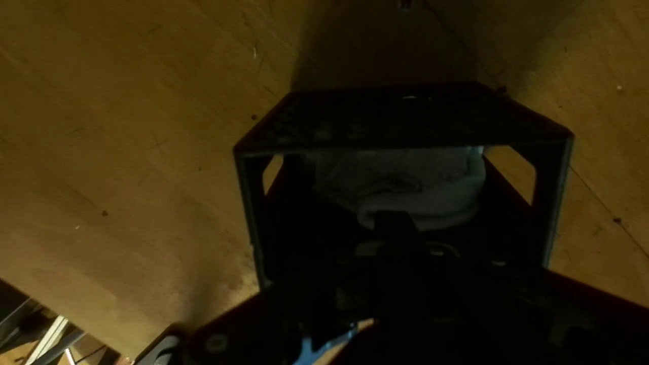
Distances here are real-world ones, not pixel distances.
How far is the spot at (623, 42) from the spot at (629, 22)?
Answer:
12 millimetres.
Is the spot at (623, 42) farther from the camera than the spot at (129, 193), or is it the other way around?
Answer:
The spot at (129, 193).
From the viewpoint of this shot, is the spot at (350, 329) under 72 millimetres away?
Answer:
No.
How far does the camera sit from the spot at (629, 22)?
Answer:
233 millimetres.
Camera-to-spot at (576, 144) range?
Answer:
267 millimetres.
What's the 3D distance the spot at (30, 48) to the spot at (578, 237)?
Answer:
447 millimetres.
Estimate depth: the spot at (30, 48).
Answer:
276 millimetres.
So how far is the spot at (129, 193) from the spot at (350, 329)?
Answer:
272 millimetres.
